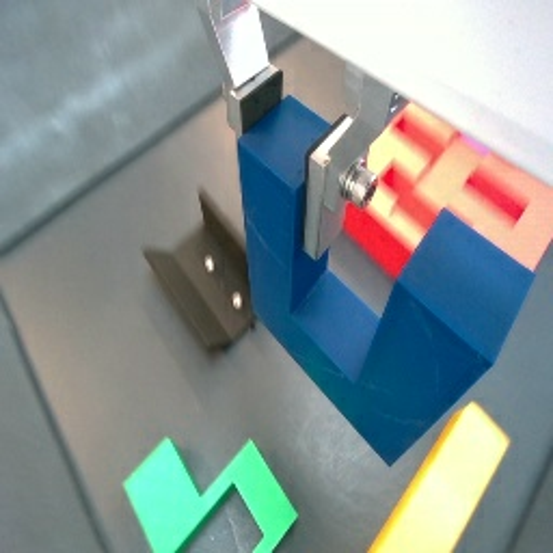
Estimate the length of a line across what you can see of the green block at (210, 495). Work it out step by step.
True size ≈ 13.0 cm
Endpoints: (128, 495), (284, 495)
Size in the image = 284 - 128 = 156 px
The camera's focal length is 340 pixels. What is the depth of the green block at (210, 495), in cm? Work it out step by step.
Distance = focal length × true size / size in the image = 340 × 13.0 / 156 = 28.3 cm
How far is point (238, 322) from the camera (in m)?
0.37
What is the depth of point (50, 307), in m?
0.39
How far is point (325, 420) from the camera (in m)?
0.33
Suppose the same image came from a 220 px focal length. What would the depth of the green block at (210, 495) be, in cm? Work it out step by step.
Distance = focal length × true size / size in the image = 220 × 13.0 / 156 = 18.3 cm
